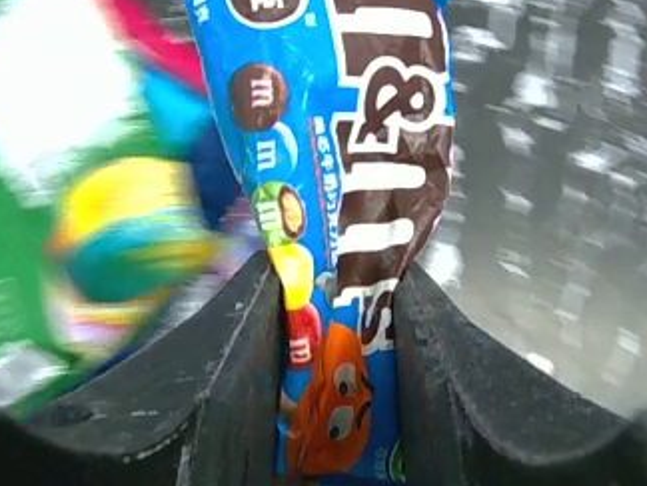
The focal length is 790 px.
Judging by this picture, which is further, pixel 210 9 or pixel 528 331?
pixel 528 331

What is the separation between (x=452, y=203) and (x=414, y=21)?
0.887 ft

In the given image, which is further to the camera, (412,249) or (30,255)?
(30,255)

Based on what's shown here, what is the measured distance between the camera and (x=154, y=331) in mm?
275

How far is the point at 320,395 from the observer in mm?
130

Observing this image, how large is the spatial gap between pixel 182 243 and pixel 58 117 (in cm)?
6.5

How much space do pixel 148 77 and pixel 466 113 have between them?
0.188m

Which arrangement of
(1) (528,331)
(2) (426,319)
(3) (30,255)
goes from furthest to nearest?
(1) (528,331) → (3) (30,255) → (2) (426,319)

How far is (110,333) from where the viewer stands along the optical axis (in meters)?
0.272

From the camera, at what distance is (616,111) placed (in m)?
0.409

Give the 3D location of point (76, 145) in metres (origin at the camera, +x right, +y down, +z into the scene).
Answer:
(-0.085, -0.034, 0.272)

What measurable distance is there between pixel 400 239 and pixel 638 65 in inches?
13.14

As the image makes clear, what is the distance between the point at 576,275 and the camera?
1.294 ft

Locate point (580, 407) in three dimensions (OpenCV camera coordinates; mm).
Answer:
(26, 16, 80)

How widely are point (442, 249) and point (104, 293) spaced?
18.6cm

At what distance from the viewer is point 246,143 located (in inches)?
5.12

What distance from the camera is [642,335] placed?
388mm

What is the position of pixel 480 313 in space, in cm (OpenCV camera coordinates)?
(7.8, 3.4, 39.2)

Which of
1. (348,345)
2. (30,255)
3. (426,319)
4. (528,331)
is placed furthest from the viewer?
(528,331)

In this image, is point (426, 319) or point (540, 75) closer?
point (426, 319)

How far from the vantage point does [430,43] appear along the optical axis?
0.453ft

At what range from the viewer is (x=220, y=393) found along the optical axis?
0.278ft

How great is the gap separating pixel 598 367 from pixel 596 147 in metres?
0.113
